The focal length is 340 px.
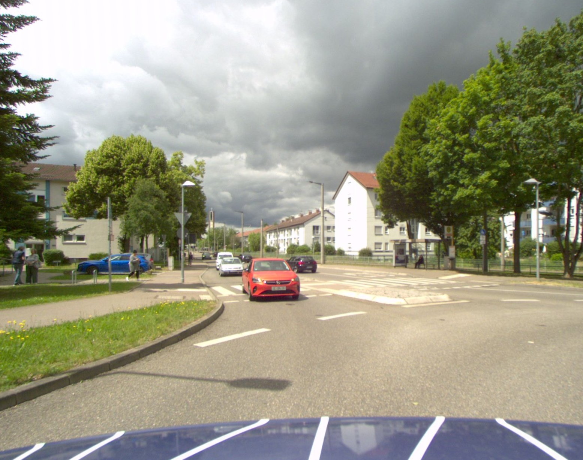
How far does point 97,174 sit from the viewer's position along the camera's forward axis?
3588 cm

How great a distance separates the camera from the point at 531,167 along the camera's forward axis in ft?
58.1

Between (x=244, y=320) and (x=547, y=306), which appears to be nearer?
(x=244, y=320)

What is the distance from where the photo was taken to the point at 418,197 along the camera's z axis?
25.5m

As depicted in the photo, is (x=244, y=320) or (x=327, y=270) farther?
(x=327, y=270)

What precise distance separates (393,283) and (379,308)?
9099mm

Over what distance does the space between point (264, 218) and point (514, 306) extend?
46.8 metres

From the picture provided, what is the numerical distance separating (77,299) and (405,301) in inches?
404

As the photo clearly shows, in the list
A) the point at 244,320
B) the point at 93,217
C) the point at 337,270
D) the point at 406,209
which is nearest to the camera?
the point at 244,320

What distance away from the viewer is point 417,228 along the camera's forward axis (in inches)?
2284

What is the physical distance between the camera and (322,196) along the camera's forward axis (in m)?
38.9

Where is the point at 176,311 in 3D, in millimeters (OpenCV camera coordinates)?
(-2960, 2146, 9231)

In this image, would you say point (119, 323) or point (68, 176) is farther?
point (68, 176)

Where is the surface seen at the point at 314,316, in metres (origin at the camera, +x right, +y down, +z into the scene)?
(0.67, 2.29, 8.85)

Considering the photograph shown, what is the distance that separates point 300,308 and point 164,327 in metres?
4.29

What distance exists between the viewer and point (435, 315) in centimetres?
844

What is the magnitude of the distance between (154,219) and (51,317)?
24080 mm

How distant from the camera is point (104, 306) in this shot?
10.2 meters

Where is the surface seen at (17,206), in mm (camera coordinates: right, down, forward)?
(-8720, -723, 12073)

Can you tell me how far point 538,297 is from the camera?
483 inches

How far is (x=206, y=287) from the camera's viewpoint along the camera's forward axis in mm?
17398

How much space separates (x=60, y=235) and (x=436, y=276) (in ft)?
64.9

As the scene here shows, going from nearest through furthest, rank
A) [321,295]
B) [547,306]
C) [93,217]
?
[547,306] → [321,295] → [93,217]
